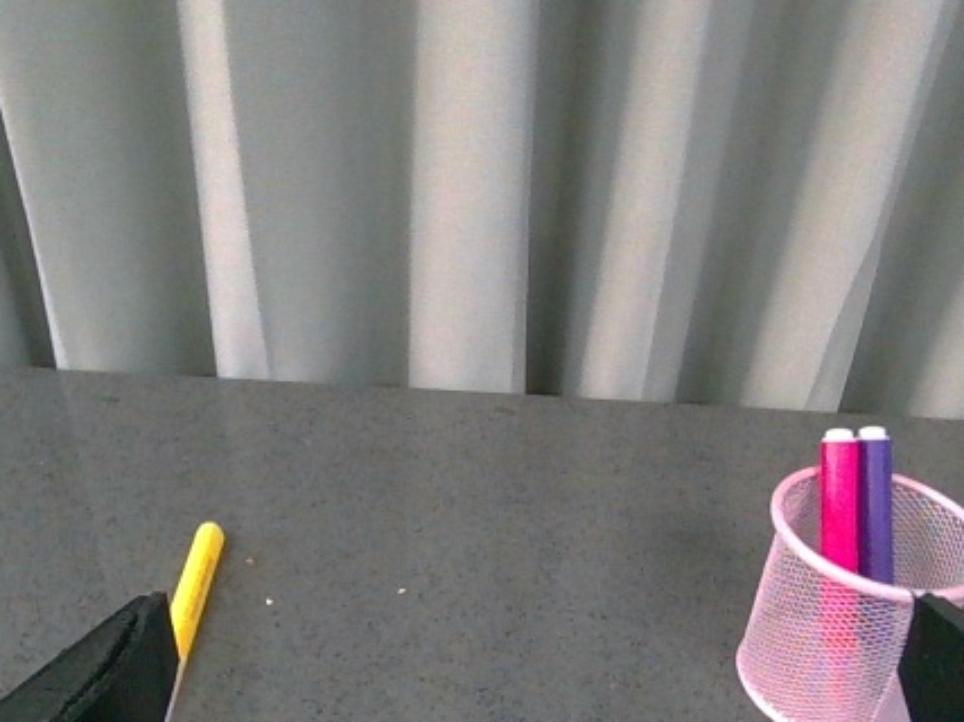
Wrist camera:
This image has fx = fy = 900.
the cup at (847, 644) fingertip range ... 316 mm
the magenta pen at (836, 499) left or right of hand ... right
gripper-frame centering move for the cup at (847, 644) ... right by 157 mm, down by 187 mm
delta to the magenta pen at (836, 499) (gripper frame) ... right by 157 mm, down by 143 mm, forward by 241 mm
